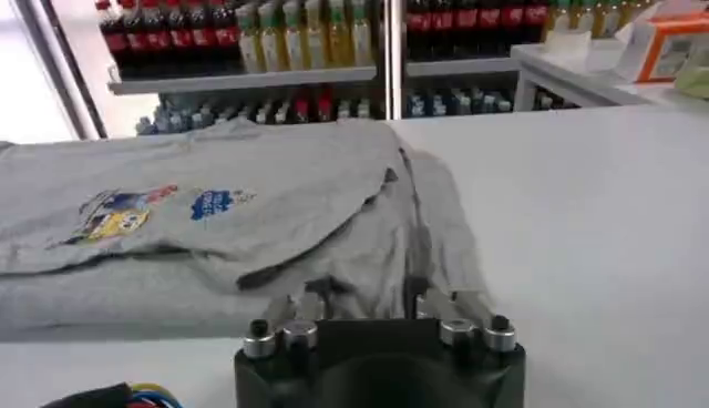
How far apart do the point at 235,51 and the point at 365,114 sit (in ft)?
1.552

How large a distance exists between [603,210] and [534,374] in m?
0.183

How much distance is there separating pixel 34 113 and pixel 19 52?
304 mm

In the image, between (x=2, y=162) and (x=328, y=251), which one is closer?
(x=328, y=251)

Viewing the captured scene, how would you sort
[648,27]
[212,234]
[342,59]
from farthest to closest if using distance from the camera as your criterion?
[342,59] > [648,27] > [212,234]

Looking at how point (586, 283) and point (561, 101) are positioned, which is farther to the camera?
point (561, 101)

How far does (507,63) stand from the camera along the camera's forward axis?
1160mm

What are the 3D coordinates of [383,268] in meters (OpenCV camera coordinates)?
(0.017, 0.038, 0.242)

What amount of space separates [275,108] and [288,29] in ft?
1.000

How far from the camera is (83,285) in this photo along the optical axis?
246 millimetres

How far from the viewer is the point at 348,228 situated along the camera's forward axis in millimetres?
286

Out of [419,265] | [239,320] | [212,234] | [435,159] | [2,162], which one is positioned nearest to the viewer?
[239,320]

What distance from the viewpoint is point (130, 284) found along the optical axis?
0.245m

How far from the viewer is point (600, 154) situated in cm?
38.9

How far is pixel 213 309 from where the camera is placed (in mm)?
221

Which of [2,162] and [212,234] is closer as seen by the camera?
[212,234]

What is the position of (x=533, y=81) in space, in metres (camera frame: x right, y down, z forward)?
(0.460, -0.340, 0.958)

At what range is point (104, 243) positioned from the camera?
0.927 feet

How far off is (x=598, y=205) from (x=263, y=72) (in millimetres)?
1132

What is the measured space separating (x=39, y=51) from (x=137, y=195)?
2043mm

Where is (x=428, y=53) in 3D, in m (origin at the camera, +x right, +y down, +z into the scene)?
(0.225, -0.507, 1.180)

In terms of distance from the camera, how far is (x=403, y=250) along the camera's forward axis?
25.7 cm

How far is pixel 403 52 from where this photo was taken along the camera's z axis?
108.4cm
